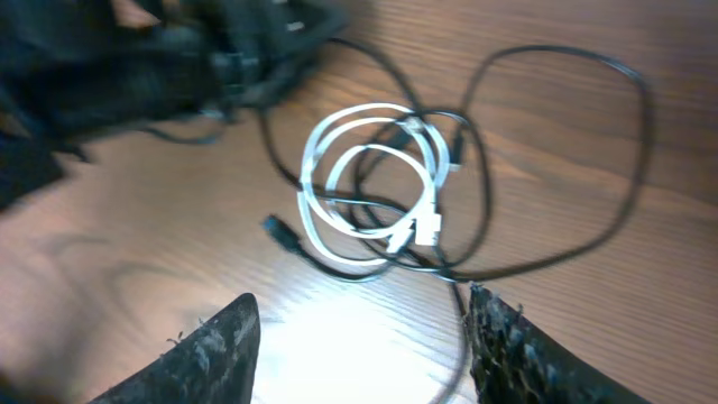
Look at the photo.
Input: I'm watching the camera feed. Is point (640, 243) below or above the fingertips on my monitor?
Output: above
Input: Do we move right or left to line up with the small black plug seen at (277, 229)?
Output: left
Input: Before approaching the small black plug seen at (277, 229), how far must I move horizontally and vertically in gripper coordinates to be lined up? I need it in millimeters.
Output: left 73, down 93
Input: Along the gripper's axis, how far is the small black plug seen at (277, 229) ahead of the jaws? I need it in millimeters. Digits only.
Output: 222
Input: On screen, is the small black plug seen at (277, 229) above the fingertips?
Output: yes
